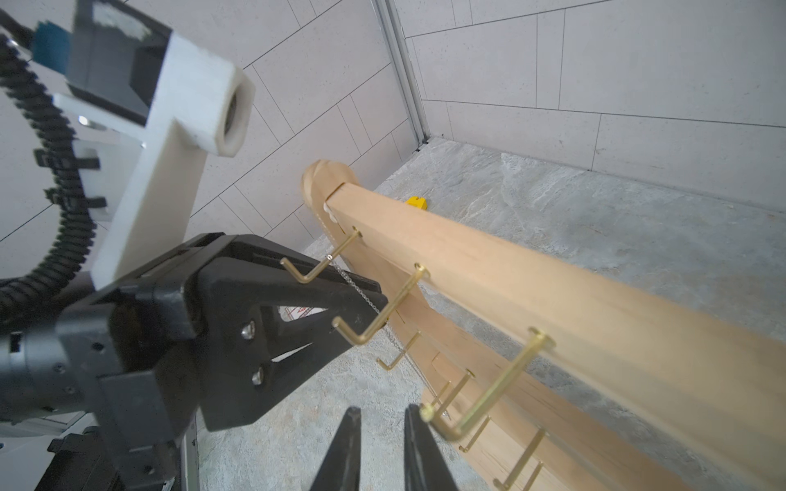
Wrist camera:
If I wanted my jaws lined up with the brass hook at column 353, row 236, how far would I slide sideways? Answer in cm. left 1.3
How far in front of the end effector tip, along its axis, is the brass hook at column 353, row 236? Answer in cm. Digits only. 5.1
